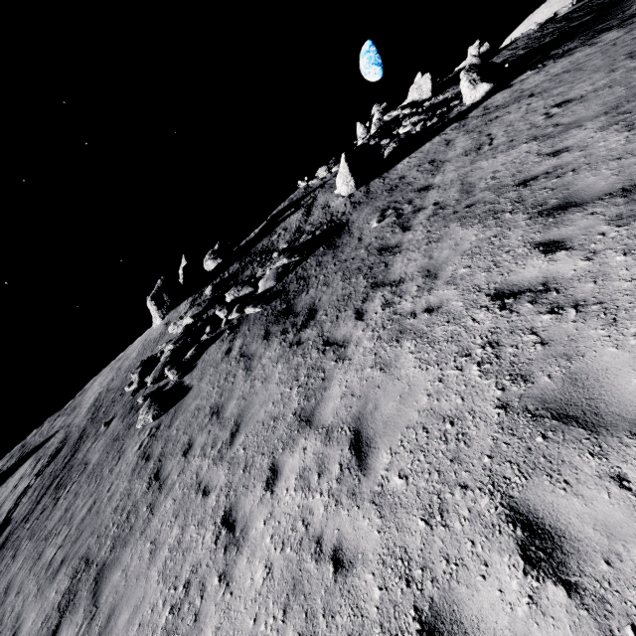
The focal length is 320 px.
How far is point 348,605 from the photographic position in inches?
121

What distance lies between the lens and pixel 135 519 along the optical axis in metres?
7.63

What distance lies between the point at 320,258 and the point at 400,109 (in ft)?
80.4

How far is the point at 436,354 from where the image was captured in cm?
486

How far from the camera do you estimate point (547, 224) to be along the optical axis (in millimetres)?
5336

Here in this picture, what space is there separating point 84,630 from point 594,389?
29.8 feet

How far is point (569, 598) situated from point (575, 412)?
57.1 inches

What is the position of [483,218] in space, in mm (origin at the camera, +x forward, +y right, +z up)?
(7176, 3734, 2254)

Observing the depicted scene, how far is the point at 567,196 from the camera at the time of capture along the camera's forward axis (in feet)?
18.3

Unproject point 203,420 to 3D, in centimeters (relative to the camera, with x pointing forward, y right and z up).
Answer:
(922, -333, -298)

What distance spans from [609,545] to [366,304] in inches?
250

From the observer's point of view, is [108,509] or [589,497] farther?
[108,509]

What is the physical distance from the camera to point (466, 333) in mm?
4734

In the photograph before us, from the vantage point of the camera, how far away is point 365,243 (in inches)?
463

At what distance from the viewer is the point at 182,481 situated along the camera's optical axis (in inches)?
298

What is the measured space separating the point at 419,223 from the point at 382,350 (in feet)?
18.6

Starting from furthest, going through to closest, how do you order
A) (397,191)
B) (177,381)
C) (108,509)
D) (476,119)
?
(476,119) → (397,191) → (177,381) → (108,509)

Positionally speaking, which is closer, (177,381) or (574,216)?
(574,216)

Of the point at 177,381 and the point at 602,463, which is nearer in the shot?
the point at 602,463

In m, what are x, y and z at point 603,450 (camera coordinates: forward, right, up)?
(2.54, 2.29, -1.06)

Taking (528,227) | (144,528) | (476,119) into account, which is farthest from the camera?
(476,119)

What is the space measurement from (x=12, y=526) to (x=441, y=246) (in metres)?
18.8

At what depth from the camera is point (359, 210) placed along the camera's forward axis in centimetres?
1552
